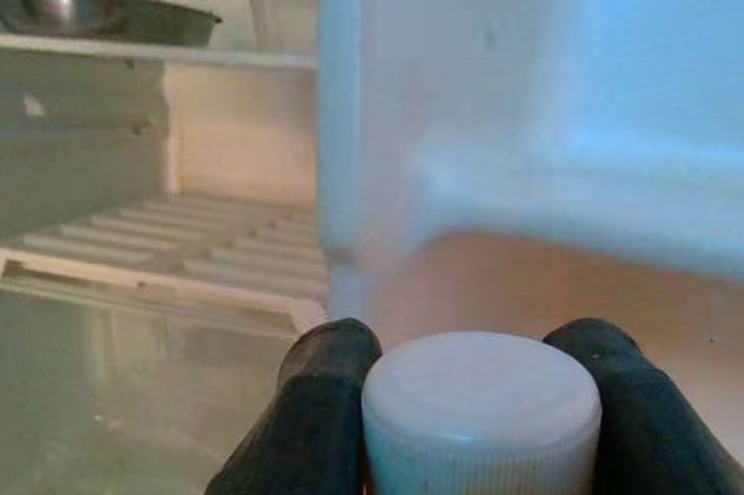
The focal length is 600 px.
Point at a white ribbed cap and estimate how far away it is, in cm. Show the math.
Location: (482, 421)
Edge pixels: (368, 452), (595, 452)
Size in the image = 595 - 368 = 227 px
True size ≈ 2.6 cm
Distance = focal length × true size / size in the image = 600 × 2.6 / 227 = 6.9 cm
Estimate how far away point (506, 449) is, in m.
0.06
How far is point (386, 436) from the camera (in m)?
0.07
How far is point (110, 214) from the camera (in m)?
0.54
